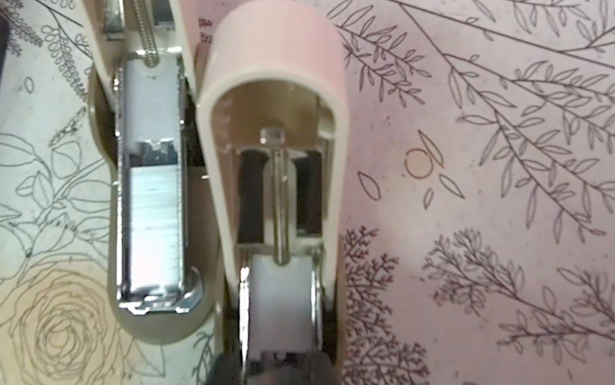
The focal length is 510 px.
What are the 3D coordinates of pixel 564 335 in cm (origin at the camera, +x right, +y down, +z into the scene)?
(6.1, 3.0, 13.4)

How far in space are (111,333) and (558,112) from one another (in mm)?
127

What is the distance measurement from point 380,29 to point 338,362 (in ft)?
0.265

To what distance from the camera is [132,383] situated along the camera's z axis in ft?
0.430

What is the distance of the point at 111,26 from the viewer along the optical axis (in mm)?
104

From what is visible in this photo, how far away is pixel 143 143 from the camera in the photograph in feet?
0.382

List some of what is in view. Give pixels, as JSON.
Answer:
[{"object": "open cream stapler", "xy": [276, 48]}]

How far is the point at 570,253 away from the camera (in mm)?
136

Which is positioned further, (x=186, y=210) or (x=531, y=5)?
(x=531, y=5)

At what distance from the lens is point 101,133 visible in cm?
11.5

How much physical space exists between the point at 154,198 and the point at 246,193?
0.119ft

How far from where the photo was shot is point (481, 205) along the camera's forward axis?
0.136m

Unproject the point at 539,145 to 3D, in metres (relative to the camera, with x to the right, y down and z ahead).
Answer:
(0.060, -0.013, 0.138)

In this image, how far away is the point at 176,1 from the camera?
0.097 metres

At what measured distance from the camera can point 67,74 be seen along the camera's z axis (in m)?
0.136

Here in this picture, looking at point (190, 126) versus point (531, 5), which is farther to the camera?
point (531, 5)

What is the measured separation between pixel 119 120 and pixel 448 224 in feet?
0.280

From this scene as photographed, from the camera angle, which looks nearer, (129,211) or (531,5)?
(129,211)
